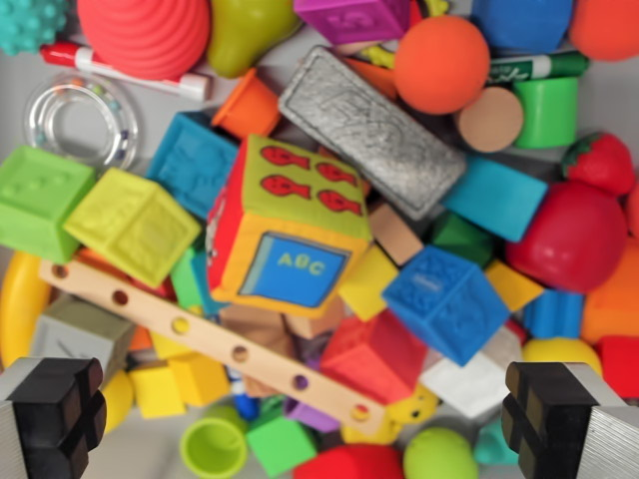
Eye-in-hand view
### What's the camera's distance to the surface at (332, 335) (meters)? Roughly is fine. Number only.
0.41

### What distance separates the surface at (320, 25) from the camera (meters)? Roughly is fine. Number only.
0.32

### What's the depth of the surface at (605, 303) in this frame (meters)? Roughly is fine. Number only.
0.38

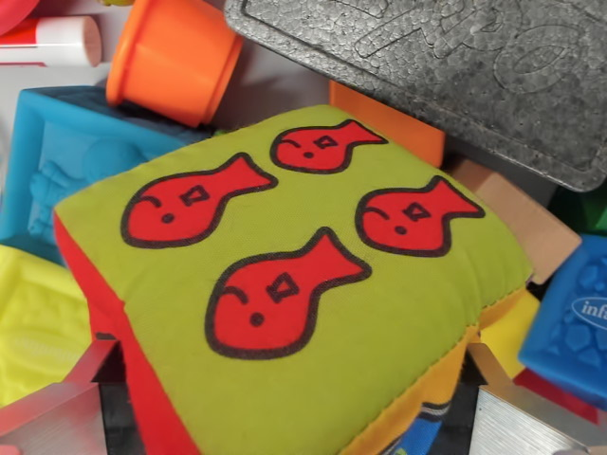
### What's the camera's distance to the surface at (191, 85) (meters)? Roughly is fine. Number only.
0.16

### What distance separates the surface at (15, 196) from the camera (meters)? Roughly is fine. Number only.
0.16

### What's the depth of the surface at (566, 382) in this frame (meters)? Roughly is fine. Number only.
0.16

